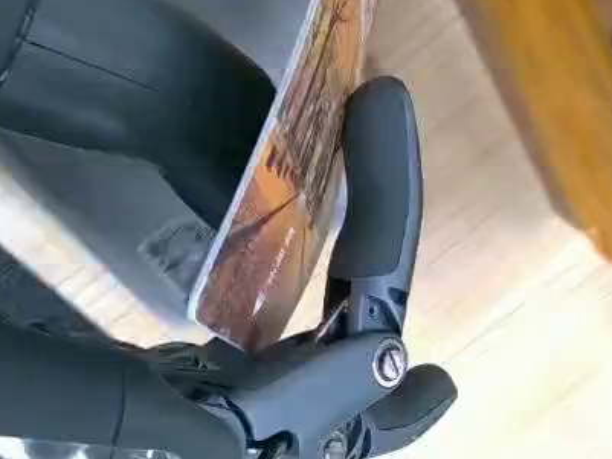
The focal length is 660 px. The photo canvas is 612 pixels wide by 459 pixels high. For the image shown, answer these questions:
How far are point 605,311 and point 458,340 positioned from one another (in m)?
0.075

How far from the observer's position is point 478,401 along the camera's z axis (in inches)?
11.63

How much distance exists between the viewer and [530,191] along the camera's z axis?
250 millimetres

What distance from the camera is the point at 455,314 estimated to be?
0.266m

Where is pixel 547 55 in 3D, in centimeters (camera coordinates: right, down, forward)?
(6.7, -4.8, 18.1)

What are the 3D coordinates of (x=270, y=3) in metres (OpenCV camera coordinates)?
(-0.011, -0.072, 0.210)

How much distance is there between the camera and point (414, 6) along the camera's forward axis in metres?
0.204

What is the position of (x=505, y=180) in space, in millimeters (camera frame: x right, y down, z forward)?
(74, -18, 244)

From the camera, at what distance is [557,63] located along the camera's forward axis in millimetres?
178

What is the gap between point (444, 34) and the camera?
0.693 feet

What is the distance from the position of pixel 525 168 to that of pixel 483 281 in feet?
0.159

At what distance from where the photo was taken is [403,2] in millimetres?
202

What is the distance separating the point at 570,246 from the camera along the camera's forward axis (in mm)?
270

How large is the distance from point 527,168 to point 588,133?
58 mm

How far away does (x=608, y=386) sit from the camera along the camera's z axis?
0.321 m
